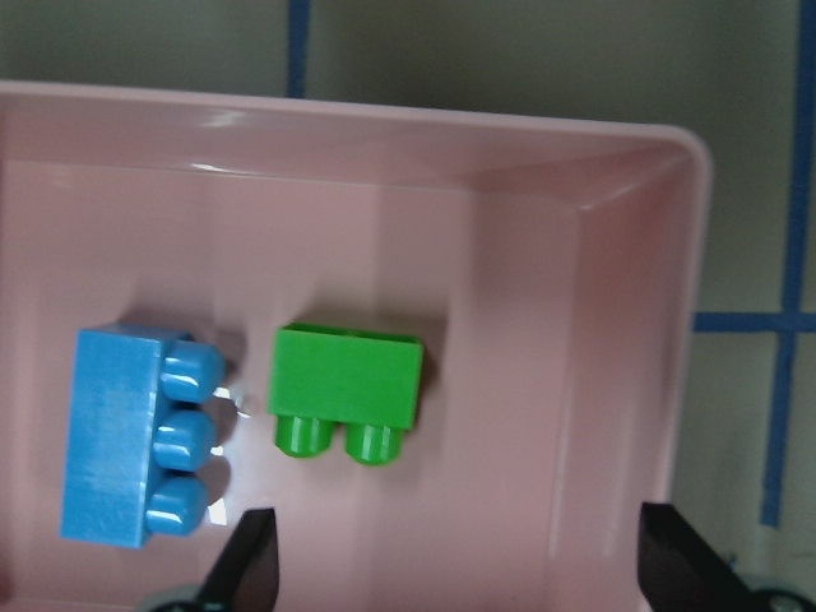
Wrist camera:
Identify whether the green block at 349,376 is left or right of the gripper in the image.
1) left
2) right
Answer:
1)
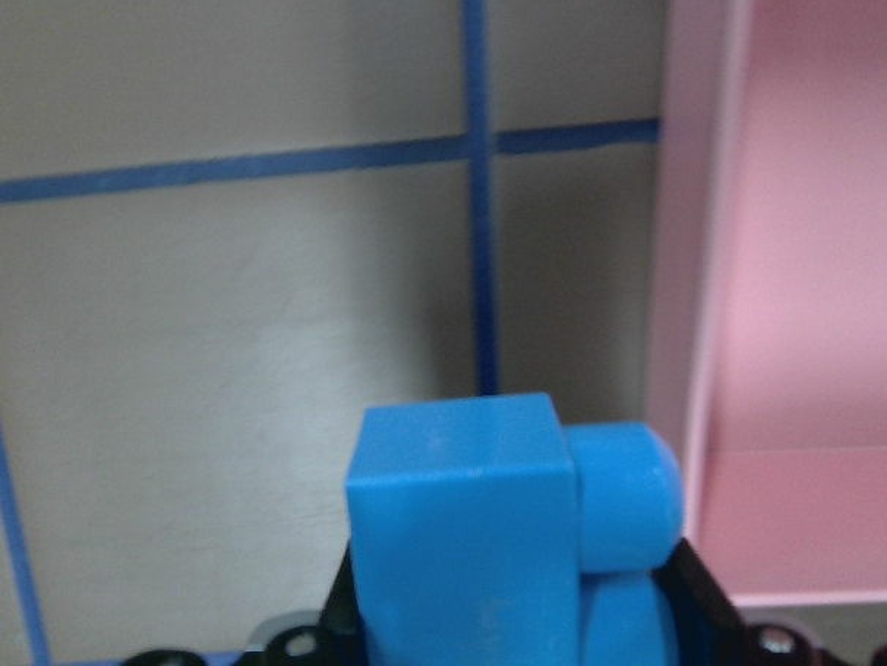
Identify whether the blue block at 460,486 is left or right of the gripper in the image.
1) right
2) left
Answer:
2)
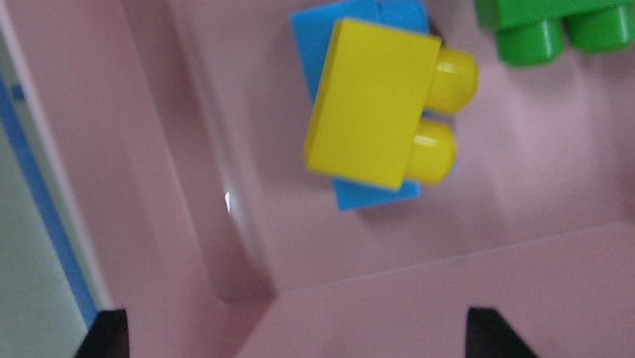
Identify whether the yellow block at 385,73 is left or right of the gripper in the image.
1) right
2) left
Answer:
1)
